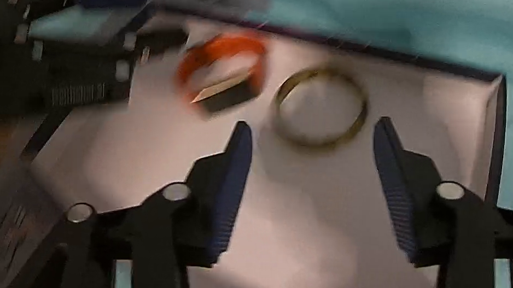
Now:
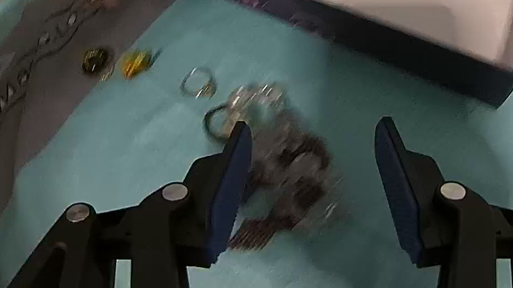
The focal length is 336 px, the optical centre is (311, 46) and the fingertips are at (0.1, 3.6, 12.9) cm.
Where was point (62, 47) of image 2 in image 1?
[7, 274]
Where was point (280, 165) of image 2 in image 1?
out of view
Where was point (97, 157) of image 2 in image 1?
out of view
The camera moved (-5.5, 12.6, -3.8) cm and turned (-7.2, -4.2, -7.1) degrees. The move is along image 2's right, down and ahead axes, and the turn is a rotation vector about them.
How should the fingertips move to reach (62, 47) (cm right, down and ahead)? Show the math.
Match in image 1: (7, 274)
Lens distortion: too large to triangulate
Depth by eye ≈ 20.6 cm
Right of the camera ≈ -19.0 cm
Down from the camera ≈ 0.0 cm
Offset = (right, down, depth) − fingertips = (-19.0, 0.0, 20.6) − (0.1, 3.6, 12.9) = (-19.1, -3.6, 7.7) cm
Between the fingers? no
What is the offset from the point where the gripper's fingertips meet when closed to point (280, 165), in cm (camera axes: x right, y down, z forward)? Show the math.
Match in image 1: out of view, so can't triangulate
Depth by eye ≈ 13.5 cm
Right of the camera ≈ -1.3 cm
Down from the camera ≈ 5.0 cm
Offset = (right, down, depth) − fingertips = (-1.3, 5.0, 13.5) − (0.1, 3.6, 12.9) = (-1.4, 1.4, 0.6) cm
Between the fingers? maybe
